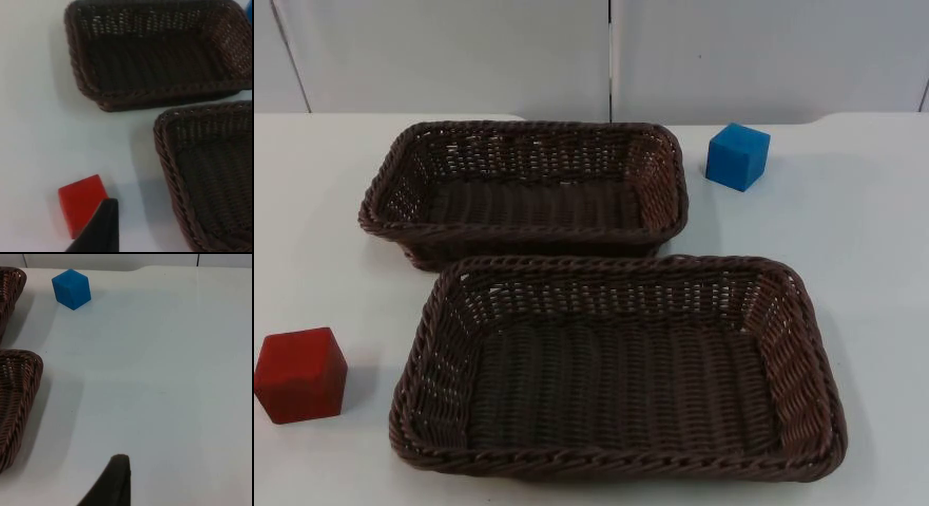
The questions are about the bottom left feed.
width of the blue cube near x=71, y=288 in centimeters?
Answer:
7.3
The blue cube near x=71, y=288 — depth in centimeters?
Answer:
59.3
